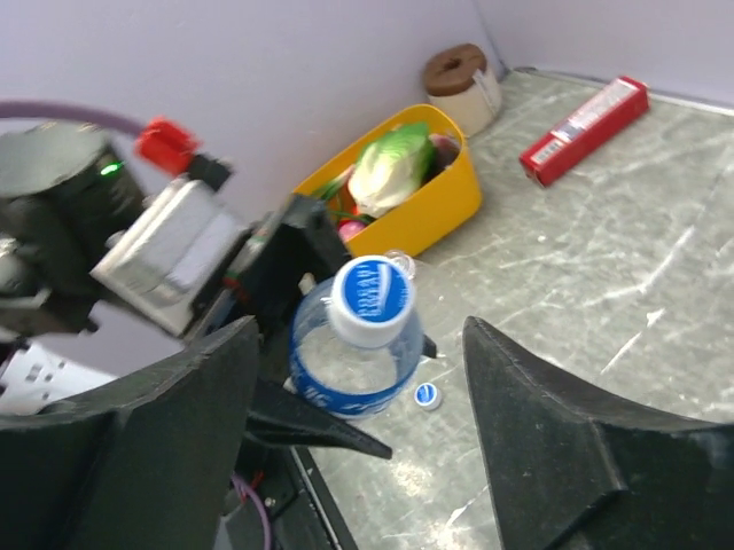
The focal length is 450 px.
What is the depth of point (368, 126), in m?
0.815
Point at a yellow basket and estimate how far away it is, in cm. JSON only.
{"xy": [450, 199], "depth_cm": 64.6}
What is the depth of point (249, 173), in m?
0.752
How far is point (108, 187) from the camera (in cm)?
21.2
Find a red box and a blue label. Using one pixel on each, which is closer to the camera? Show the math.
Red box: at (621, 102), depth ~ 62.3 cm
Blue label: at (375, 287), depth ~ 16.8 cm
Comparison: 16.8 < 62.3
Closer: blue label
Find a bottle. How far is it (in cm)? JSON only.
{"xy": [356, 329], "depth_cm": 16.6}
